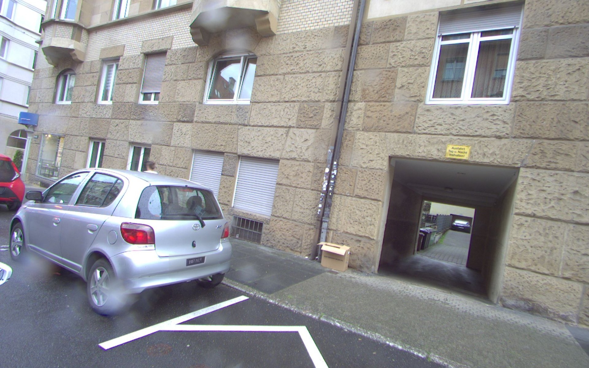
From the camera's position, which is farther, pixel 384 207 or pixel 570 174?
pixel 384 207

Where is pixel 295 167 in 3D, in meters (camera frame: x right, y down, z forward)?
(0.00, -0.57, 7.29)

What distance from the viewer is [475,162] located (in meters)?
5.40

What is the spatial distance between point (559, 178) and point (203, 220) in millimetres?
5449

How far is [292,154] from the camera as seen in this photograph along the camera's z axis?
7.37 m

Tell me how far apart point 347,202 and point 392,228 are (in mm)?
3957

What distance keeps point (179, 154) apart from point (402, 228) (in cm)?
821

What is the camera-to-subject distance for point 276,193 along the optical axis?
24.7ft

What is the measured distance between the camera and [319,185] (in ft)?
22.7

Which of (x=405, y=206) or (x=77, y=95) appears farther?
(x=77, y=95)

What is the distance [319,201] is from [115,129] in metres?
9.00

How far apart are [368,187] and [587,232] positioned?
3462mm

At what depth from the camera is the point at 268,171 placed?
7860 millimetres

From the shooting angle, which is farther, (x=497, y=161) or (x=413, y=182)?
(x=413, y=182)

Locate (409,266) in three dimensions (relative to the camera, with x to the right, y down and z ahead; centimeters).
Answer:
(386, 244, 1025)

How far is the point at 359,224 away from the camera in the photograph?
6.37m

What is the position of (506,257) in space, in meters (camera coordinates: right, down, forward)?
(3.74, 1.11, 5.39)

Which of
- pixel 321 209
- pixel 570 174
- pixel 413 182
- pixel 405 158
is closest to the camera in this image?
pixel 570 174

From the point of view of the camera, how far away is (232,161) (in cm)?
834

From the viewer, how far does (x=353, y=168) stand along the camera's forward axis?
6588mm

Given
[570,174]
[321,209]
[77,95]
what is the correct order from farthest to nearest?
[77,95] → [321,209] → [570,174]

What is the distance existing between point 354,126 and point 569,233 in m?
4.06

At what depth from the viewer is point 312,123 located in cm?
717
